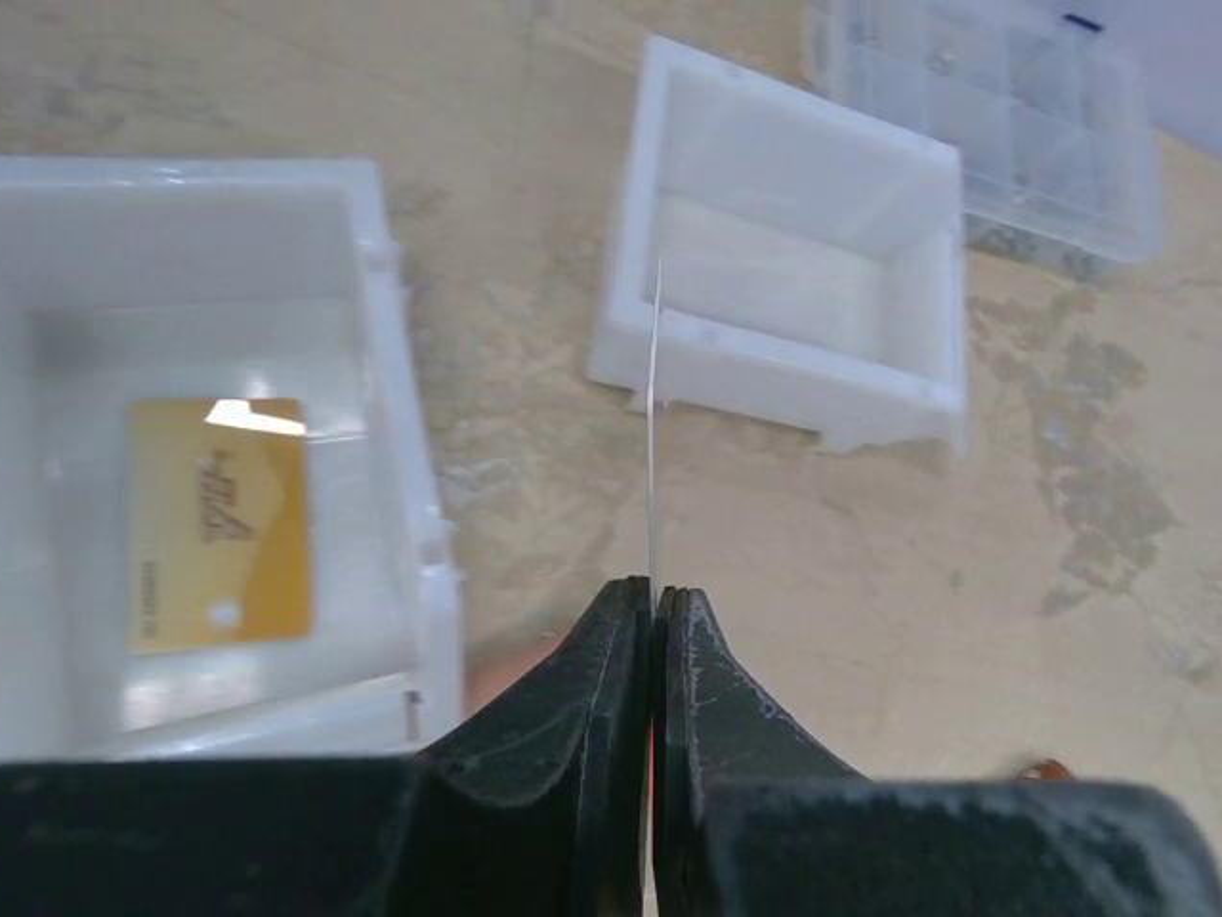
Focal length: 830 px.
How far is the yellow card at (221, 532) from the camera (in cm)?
28.9
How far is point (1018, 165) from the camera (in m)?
0.428
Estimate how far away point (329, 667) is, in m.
0.284
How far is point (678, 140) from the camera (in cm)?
34.2
